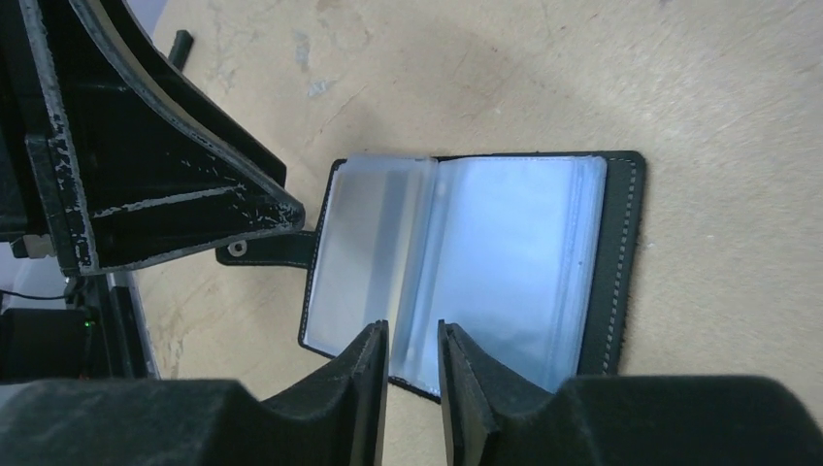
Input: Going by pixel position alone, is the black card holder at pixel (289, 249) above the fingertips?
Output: Yes.
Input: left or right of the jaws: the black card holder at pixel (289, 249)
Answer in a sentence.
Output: Horizontally, the black card holder at pixel (289, 249) is offset from the gripper to the left.
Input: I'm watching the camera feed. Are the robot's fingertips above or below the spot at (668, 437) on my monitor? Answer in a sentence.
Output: In the frame, the robot's fingertips are above the spot at (668, 437).
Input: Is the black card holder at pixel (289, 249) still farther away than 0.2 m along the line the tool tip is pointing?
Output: No.
